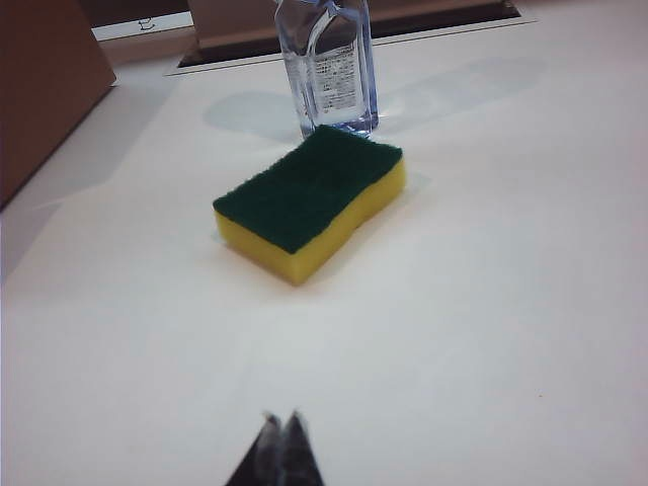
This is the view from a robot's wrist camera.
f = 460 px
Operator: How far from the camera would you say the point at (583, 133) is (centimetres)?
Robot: The camera is 31.3 centimetres from the point at (583, 133).
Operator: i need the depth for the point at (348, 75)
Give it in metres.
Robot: About 0.316 metres.
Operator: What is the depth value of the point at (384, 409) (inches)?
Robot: Its depth is about 7.7 inches.
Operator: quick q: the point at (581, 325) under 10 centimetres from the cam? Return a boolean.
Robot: False
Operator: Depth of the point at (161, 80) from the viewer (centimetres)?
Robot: 50.5 centimetres from the camera.
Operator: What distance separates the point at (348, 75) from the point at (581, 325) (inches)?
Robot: Straight line: 8.3 inches.
